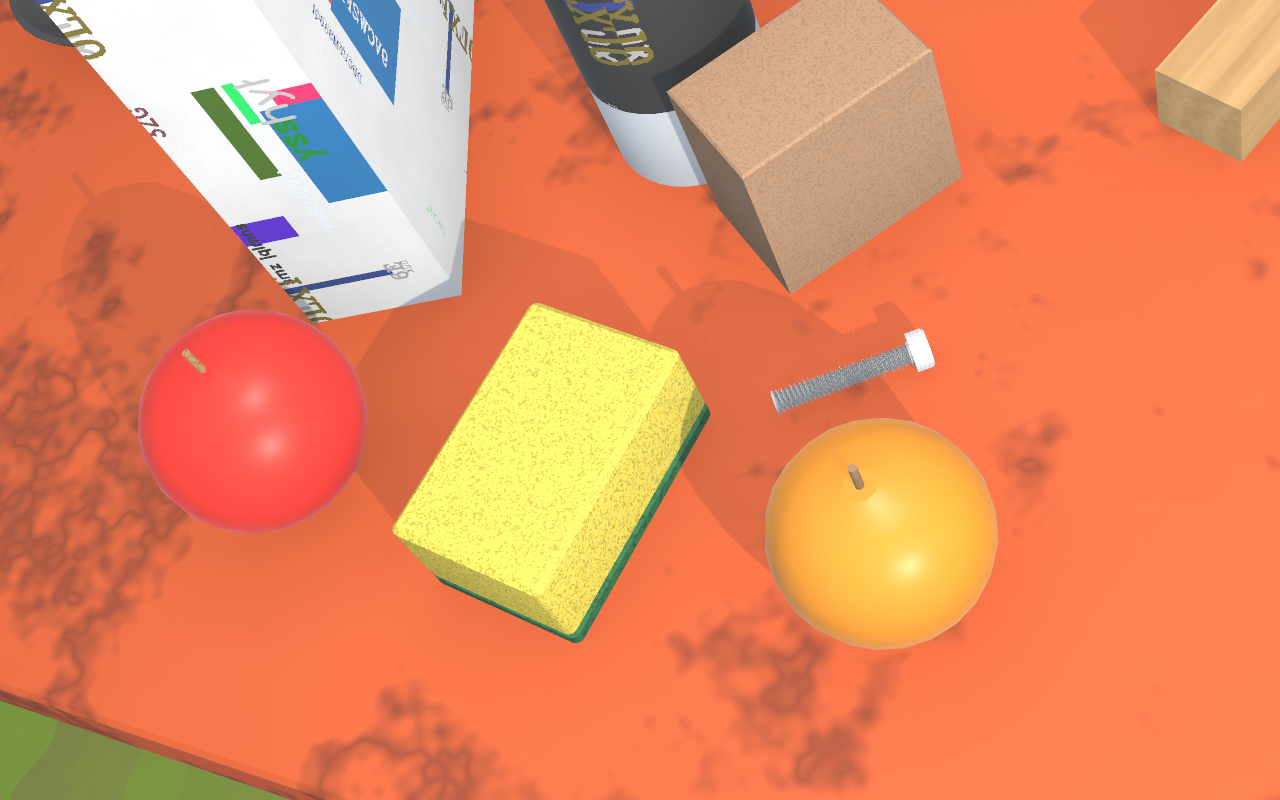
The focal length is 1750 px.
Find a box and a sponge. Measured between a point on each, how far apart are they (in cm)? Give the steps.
Box: pixel (819, 132), depth ~ 51.2 cm
Sponge: pixel (555, 470), depth ~ 50.9 cm
Gap across the image ~ 12.5 cm
Depth gap = 51.2 - 50.9 = 0.3 cm
Distance = sqrt(gap across the image**2 + depth gap**2) = sqrt(12.5**2 + 0.3**2) = 12.5 cm
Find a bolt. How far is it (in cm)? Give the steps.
Location: (858, 372)
Edge pixels: (774, 402), (929, 346)
Apparent size = sqrt((929 - 774)**2 + (402 - 346)**2) = 165 px
True size ~ 5.0 cm
Depth = focal length * true size / apparent size = 1750 * 5.0 / 165 = 53.0 cm
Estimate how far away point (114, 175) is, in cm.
68.4
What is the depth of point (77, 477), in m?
0.61
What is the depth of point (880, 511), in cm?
45.1
